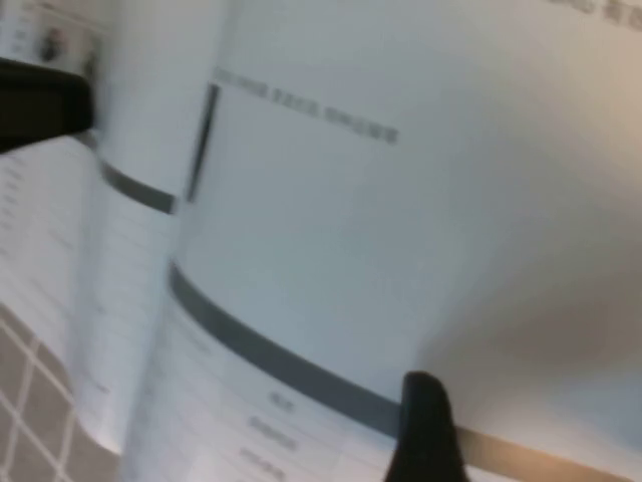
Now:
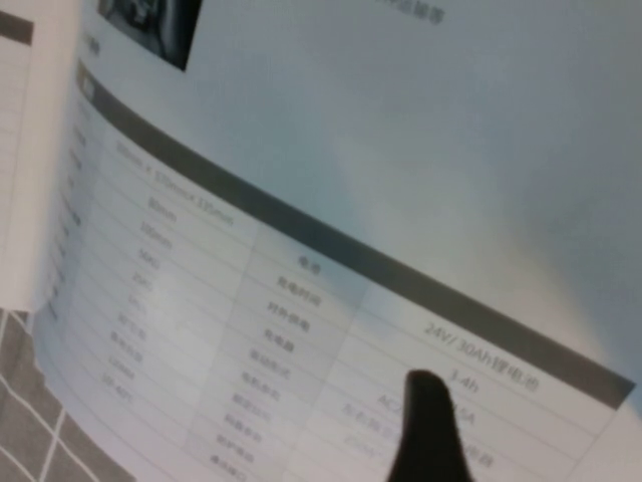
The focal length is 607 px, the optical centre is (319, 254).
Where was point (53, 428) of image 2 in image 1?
out of view
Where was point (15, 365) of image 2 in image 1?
out of view
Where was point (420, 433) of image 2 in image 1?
on the gripper
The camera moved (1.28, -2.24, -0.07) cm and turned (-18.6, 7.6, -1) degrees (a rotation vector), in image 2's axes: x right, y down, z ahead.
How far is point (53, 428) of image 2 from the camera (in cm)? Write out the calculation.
Match in image 1: out of view, so can't triangulate
Depth ≈ 29.0 cm
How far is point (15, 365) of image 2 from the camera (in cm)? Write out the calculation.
Match in image 1: out of view, so can't triangulate
Depth ≈ 29.1 cm
